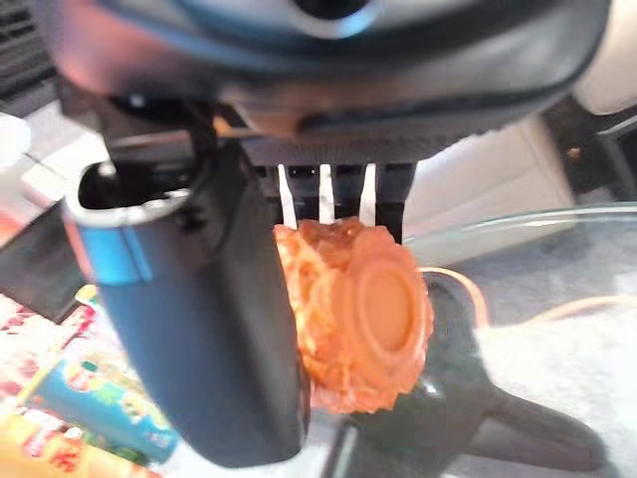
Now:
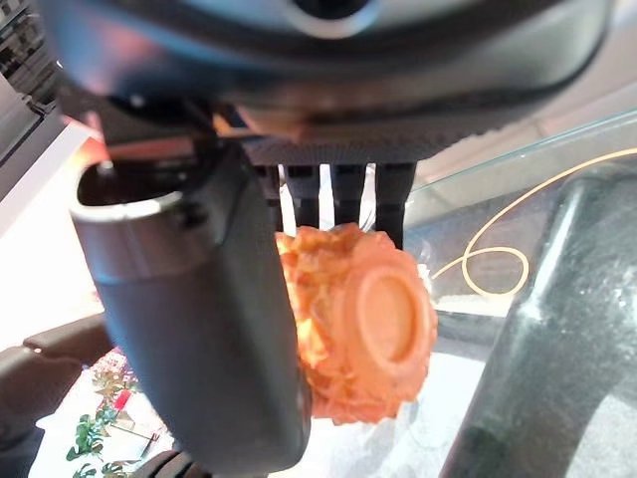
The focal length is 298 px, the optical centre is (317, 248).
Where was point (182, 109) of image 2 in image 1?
on the gripper
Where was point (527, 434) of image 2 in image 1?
out of view
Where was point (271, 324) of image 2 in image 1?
on the gripper
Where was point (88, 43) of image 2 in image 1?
on the gripper
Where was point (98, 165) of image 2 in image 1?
on the gripper
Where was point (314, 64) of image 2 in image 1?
on the gripper
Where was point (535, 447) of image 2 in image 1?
out of view
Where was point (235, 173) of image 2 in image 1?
on the gripper
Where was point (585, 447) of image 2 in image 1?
out of view
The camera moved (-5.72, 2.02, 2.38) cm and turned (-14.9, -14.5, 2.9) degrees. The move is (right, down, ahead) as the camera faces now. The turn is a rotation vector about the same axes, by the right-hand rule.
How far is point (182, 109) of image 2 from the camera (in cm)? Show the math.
Same point in image 1: it moves with the camera, so can't triangulate
Depth by eye ≈ 4.7 cm
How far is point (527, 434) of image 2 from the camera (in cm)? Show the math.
Same point in image 1: out of view, so can't triangulate
Depth by eye ≈ 19.2 cm
